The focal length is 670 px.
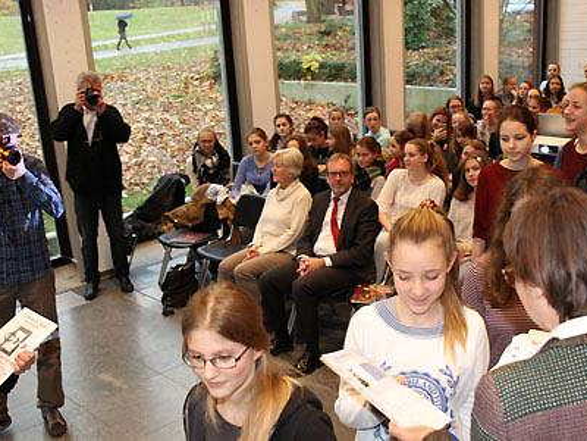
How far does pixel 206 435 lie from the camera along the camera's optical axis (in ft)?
5.66

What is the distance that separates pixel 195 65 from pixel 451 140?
9.01 feet

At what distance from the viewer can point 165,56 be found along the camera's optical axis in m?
6.87

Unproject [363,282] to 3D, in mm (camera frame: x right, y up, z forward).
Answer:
(455, -407, 4368)

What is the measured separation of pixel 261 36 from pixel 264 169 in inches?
79.1

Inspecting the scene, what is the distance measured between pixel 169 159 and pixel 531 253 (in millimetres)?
6110

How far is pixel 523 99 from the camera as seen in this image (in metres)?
8.46

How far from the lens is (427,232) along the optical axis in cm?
199

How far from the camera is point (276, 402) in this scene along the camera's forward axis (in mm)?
1626

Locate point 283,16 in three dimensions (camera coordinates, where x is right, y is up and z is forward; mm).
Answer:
(-101, 2228, 7413)

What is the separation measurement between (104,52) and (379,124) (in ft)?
9.18

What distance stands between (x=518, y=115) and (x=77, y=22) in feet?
13.3

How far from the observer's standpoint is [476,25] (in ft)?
31.5

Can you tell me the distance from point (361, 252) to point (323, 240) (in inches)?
12.3

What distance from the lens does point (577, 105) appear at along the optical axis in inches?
137

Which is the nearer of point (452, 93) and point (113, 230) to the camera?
point (113, 230)

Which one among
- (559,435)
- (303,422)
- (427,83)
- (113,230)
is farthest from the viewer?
(427,83)

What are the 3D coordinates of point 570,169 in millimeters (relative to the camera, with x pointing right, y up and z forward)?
(1491, 273, 3532)

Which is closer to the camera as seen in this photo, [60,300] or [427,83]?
[60,300]

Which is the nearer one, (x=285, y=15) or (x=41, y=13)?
(x=41, y=13)

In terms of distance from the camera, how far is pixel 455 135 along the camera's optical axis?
246 inches

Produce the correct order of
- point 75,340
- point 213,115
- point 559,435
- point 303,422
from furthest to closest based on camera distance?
1. point 213,115
2. point 75,340
3. point 303,422
4. point 559,435

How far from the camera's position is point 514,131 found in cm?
334
